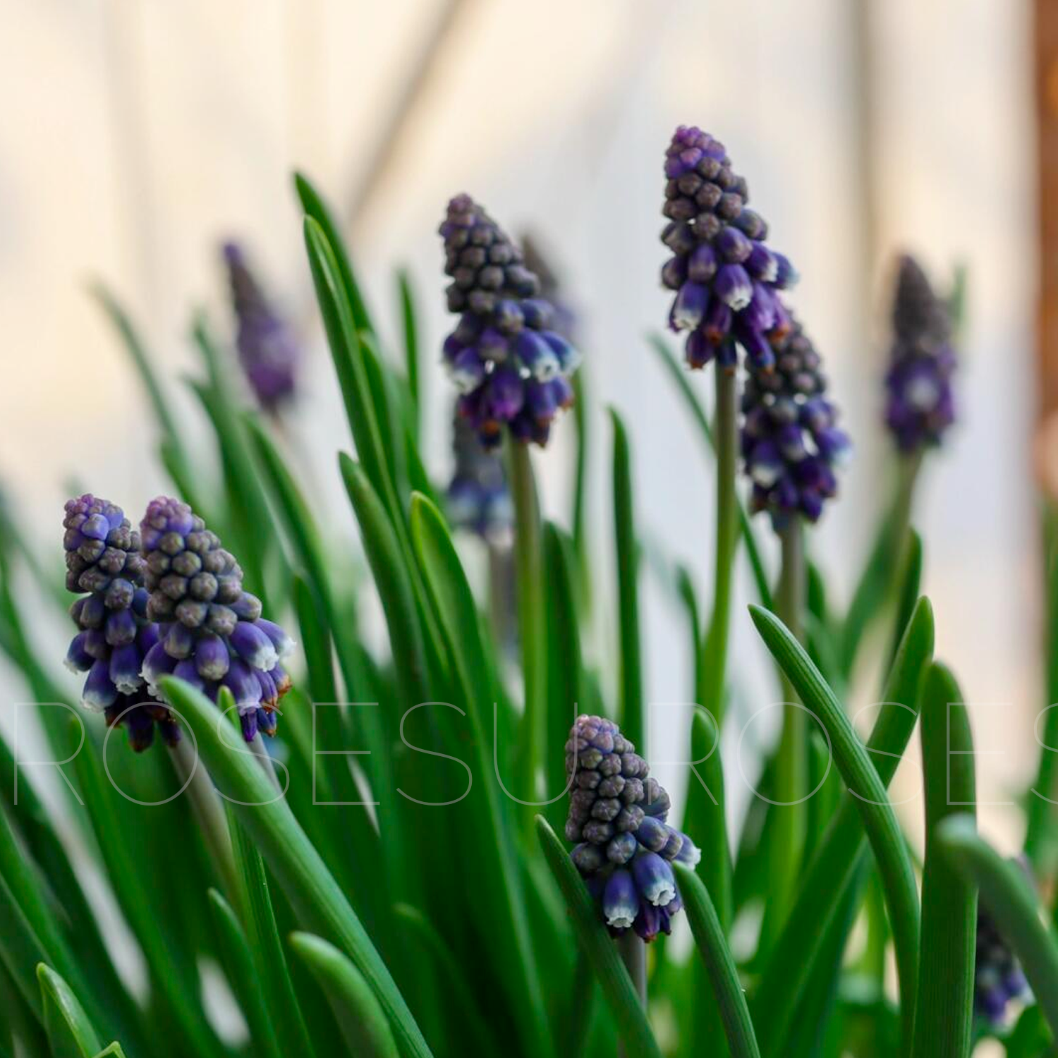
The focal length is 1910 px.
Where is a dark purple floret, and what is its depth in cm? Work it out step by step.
Position in the image: (111, 620)
Endpoints: (86, 493), (137, 751)
Size in pixels = sqrt((137 - 86)**2 + (751 - 493)**2) = 263 px
Real size ~ 3.3 cm
Depth = focal length * real size / size in pixels = 1910 * 3.3 / 263 = 24.0 cm
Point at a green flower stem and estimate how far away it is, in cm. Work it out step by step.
Position in the image: (791, 746)
Endpoints: (771, 937), (797, 518)
Size in pixels = sqrt((797 - 771)**2 + (937 - 518)**2) = 420 px
Real size ~ 7.0 cm
Depth = focal length * real size / size in pixels = 1910 * 7.0 / 420 = 31.8 cm
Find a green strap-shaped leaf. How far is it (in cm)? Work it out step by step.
Position in the image: (865, 803)
Endpoints: (757, 606), (909, 1044)
Size in pixels = sqrt((909 - 757)**2 + (1044 - 606)**2) = 464 px
Real size ~ 5.8 cm
Depth = focal length * real size / size in pixels = 1910 * 5.8 / 464 = 23.9 cm
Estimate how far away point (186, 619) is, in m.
0.229
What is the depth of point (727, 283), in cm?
27.3
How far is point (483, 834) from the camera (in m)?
0.290
